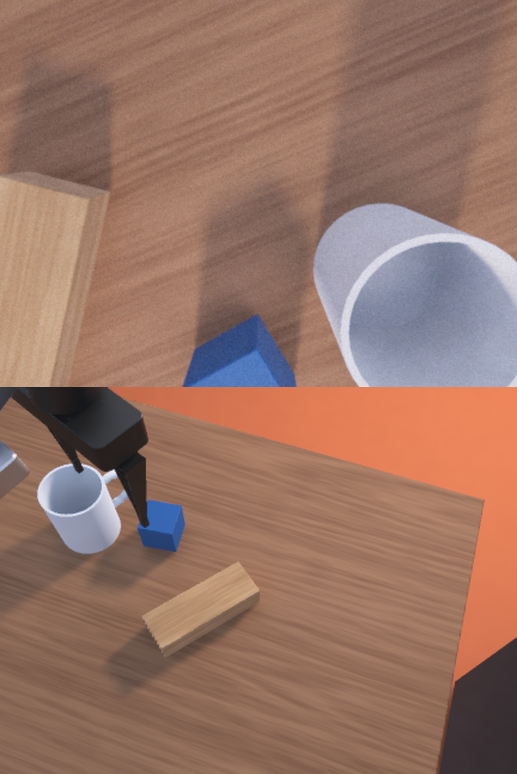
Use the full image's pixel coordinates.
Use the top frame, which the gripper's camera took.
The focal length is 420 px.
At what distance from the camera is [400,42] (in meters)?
0.23

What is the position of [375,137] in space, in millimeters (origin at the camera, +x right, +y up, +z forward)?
(64, 31, 232)

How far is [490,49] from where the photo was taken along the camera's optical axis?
0.744 ft

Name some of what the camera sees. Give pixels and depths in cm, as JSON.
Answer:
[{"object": "mug", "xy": [423, 309], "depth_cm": 23.8}, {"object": "block", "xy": [241, 370], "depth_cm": 20.2}]

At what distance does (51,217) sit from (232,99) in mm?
111

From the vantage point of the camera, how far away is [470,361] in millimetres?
184

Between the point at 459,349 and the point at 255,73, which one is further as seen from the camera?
the point at 255,73

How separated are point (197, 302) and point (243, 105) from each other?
0.12 meters

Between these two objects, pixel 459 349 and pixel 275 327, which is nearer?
pixel 459 349

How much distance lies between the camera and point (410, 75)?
8.99 inches

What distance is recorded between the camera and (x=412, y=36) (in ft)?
0.74

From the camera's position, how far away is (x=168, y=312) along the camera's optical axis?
0.24m

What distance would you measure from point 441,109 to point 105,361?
0.24 metres

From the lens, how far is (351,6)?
225 mm

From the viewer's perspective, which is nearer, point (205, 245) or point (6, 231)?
point (6, 231)

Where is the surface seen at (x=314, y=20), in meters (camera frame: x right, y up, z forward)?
(0.030, 0.092, 0.225)

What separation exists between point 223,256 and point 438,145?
5.28 inches

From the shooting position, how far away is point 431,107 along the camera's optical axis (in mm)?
230
